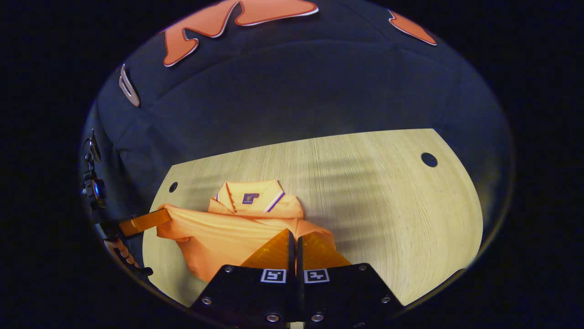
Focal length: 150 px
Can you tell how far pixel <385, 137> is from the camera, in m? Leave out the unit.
0.348
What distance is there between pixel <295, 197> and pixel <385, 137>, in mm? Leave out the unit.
314
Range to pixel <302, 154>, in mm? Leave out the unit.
376
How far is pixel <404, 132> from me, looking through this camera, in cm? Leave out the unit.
34.0
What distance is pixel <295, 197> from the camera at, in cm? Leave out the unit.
28.5
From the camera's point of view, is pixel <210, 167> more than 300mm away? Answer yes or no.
yes
